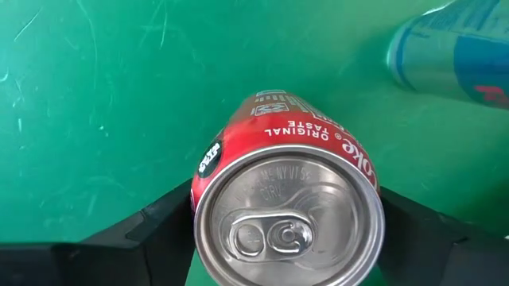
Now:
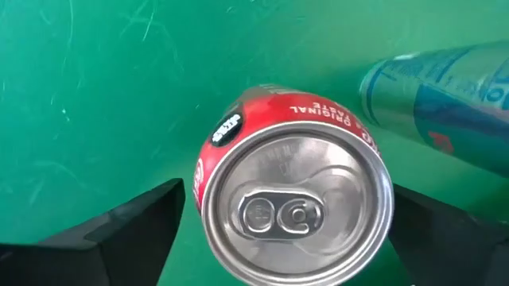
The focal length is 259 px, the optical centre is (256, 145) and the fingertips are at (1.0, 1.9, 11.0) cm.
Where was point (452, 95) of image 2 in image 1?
[501, 41]
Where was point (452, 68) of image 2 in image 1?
[496, 9]
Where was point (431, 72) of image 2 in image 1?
[471, 19]
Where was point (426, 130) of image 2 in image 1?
[472, 86]
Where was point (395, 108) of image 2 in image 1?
[432, 68]
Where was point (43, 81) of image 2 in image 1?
[80, 103]
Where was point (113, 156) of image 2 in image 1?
[152, 162]
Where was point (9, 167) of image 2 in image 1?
[66, 185]
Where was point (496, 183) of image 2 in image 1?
out of view
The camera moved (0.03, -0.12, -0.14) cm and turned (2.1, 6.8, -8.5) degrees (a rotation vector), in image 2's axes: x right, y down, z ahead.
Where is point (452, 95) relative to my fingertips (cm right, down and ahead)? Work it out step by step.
Match in image 1: (501, 41)
Lens distortion: small
Without the rotation = (501, 41) rotated by (-2.1, -6.8, 8.5) degrees = (456, 92)
Shift in x = 456 - 452 = 4 px, too small to triangulate
Estimated depth ~ 10.3 cm
Right of the camera = (x - centre x) * depth / focal length = (452 - 256) * 10.3 / 259 = 7.8 cm
Down from the camera = (y - centre y) * depth / focal length = (95 - 145) * 10.3 / 259 = -2.0 cm
From the fingertips = (right, down, depth) - fingertips = (7.8, -2.0, 10.3) - (1.0, 1.9, 11.0) = (6.8, -3.9, -0.7) cm
Would closing now pinch that exact spot? no
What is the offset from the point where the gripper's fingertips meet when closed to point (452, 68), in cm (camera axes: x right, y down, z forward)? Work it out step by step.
Match in image 1: (496, 9)
Lens distortion: small
Without the rotation = (496, 9) rotated by (-2.1, -6.8, 8.5) degrees = (456, 64)
Shift in x = 456 - 452 = 4 px, too small to triangulate
Estimated depth ~ 10.8 cm
Right of the camera ~ 8.3 cm
Down from the camera ~ -3.3 cm
From the fingertips = (right, down, depth) - fingertips = (8.3, -3.3, 10.8) - (1.0, 1.9, 11.0) = (7.3, -5.2, -0.2) cm
Would closing now pinch that exact spot? no
